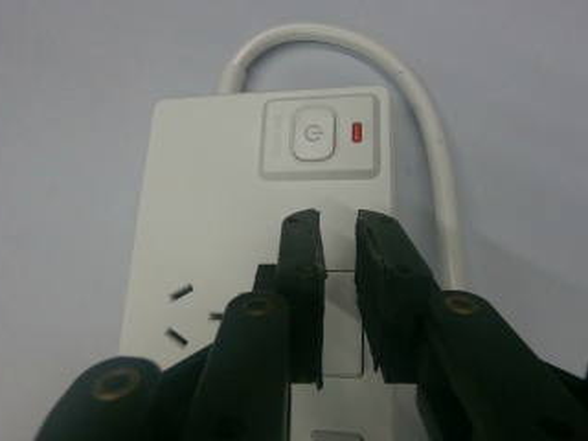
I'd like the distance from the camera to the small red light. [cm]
12.6
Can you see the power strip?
yes
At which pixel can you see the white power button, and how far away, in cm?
(311,135), 12.9 cm
